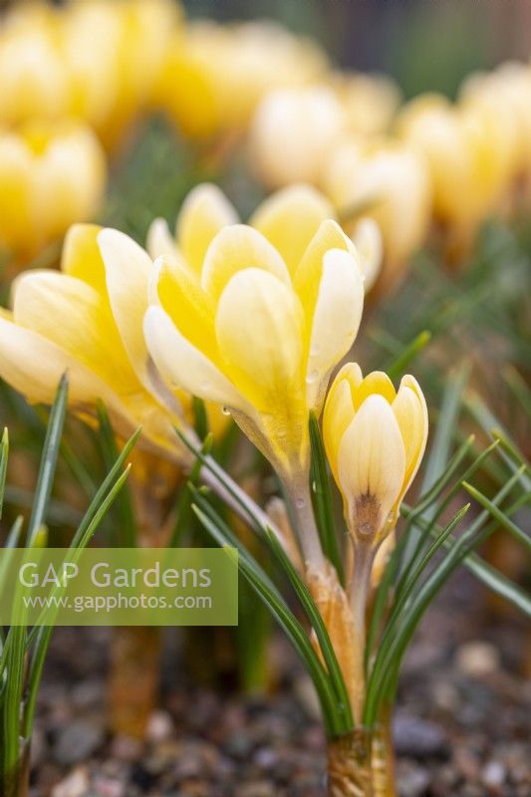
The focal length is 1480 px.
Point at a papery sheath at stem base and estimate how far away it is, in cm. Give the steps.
Position in the image: (133, 678)
Edge pixels: (129, 735), (138, 626)
Size in the image = √((138 - 129)² + (735 - 626)²) = 109 px
True size ≈ 2.5 cm
Depth = focal length · true size / size in the image = 1480 · 2.5 / 109 = 33.9 cm
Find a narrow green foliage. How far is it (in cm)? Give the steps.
Position in the image: (284, 623)
Edge pixels: (202, 501), (346, 728)
Size in the image = √((346 - 202)² + (728 - 501)²) = 269 px
True size ≈ 4.7 cm
Depth = focal length · true size / size in the image = 1480 · 4.7 / 269 = 25.9 cm
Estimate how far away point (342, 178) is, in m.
0.401
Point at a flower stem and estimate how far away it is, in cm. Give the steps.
Position in the image: (359, 615)
Edge pixels: (359, 720), (363, 543)
Size in the image = √((363 - 359)² + (720 - 543)²) = 177 px
True size ≈ 3.2 cm
Depth = focal length · true size / size in the image = 1480 · 3.2 / 177 = 26.8 cm
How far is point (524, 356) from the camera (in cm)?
39.0
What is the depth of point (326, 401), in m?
0.262
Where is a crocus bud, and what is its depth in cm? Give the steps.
Position in the image: (373, 446)
Edge pixels: (373, 542), (375, 371)
Size in the image = √((375 - 373)² + (542 - 371)²) = 171 px
True size ≈ 3.0 cm
Depth = focal length · true size / size in the image = 1480 · 3.0 / 171 = 26.0 cm
